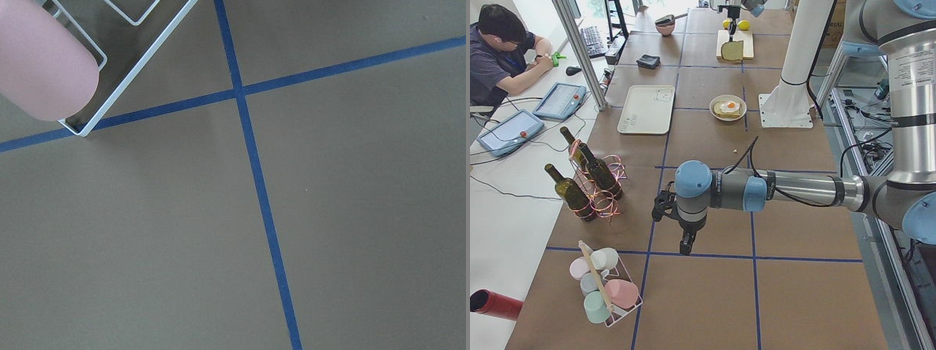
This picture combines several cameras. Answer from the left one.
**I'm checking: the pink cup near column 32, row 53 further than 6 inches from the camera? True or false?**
true

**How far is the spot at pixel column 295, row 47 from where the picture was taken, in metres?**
Roughly 0.382 metres.

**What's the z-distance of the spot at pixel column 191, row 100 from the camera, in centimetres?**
Maybe 38.6 centimetres.

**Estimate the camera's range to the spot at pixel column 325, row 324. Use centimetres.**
That's 37.5 centimetres.

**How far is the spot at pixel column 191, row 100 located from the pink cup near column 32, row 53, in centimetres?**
Estimated: 15.7 centimetres.

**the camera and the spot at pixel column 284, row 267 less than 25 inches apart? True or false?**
true

